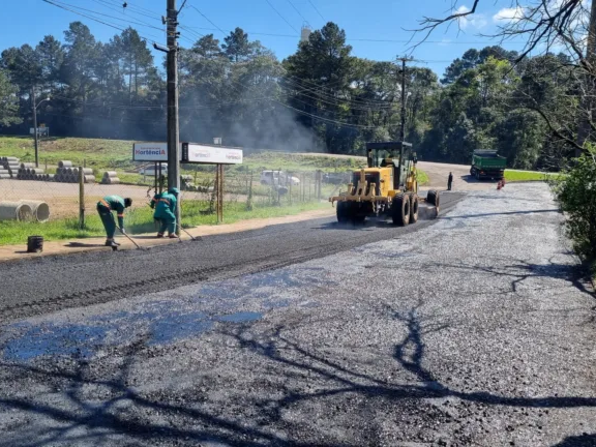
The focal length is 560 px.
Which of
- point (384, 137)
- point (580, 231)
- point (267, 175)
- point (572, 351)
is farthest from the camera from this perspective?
point (384, 137)

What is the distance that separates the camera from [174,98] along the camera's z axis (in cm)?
1487

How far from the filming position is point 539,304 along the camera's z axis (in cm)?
836

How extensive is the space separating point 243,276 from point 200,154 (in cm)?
769

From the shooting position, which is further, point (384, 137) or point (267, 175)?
point (384, 137)

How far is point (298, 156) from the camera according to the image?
6718 centimetres

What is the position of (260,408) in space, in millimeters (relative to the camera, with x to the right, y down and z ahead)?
(-303, 1474, 4456)

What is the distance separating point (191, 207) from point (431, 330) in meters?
15.6

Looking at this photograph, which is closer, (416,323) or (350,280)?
(416,323)

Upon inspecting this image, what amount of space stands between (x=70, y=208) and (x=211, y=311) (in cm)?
1600

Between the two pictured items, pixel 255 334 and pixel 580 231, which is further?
pixel 580 231

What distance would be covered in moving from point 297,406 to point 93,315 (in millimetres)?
3693

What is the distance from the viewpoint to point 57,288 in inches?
334

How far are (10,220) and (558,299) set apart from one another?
13422 millimetres

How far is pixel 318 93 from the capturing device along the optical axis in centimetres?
7930

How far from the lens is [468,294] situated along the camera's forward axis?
8798 millimetres

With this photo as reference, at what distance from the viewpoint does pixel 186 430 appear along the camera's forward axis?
4026mm

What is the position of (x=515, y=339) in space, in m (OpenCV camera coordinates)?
(2.51, 1.34, 6.55)

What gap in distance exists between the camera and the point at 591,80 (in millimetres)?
12335

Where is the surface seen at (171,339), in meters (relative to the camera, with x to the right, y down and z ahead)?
(-1.41, 1.29, 6.17)

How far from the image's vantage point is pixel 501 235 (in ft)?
53.7

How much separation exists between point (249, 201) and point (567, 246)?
1235 cm

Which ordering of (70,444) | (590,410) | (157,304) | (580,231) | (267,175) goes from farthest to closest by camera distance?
1. (267,175)
2. (580,231)
3. (157,304)
4. (590,410)
5. (70,444)
